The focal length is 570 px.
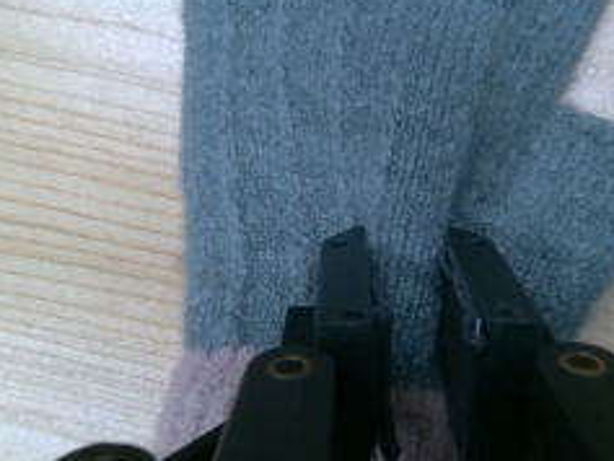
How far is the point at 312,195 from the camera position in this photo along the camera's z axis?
9.8 centimetres

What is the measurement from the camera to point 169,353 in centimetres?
11.7

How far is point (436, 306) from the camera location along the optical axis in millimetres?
92

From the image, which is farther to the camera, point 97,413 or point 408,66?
point 97,413

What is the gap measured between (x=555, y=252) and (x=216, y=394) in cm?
6.1

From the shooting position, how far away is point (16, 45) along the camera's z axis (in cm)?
13.2

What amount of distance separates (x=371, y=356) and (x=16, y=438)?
88 mm

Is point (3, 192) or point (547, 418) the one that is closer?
point (547, 418)

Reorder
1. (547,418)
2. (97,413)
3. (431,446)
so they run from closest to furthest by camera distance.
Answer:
(547,418), (431,446), (97,413)

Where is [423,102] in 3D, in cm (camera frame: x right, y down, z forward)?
(2.0, -2.2, 9.4)

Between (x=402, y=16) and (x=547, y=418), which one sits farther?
(x=402, y=16)

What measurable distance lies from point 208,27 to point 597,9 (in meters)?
0.077

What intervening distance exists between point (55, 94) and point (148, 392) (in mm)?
68

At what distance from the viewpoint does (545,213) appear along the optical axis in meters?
0.092

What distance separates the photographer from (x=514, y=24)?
0.317ft

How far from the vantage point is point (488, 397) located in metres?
0.072

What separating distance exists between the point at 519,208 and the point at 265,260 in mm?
44

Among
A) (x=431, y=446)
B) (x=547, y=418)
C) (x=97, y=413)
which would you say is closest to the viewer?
(x=547, y=418)

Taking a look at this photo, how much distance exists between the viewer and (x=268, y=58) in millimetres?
104

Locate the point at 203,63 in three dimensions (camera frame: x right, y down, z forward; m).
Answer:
(-0.022, -0.036, 0.124)

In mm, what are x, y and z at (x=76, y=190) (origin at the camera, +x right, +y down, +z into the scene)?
(-49, -9, 126)

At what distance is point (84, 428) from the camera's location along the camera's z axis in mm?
121
